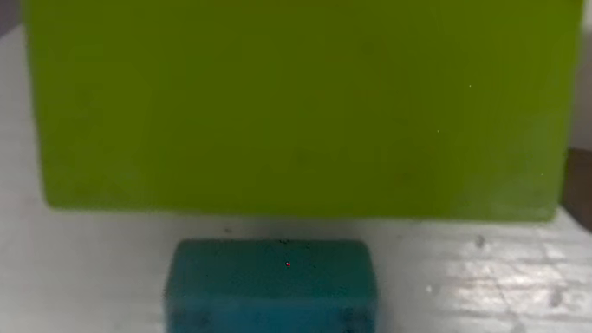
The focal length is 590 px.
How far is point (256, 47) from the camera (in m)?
0.064
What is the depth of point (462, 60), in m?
0.063
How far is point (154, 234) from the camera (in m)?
0.103
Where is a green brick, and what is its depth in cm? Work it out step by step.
Position in the image: (254, 79)
Endpoints: (30, 72), (572, 84)
Size in the image = √((572 − 30)² + (84 − 72)²) = 542 px
Physical size ≈ 6.0 cm
Depth = focal length × physical size / size in the image = 590 × 6.0 / 542 = 6.5 cm
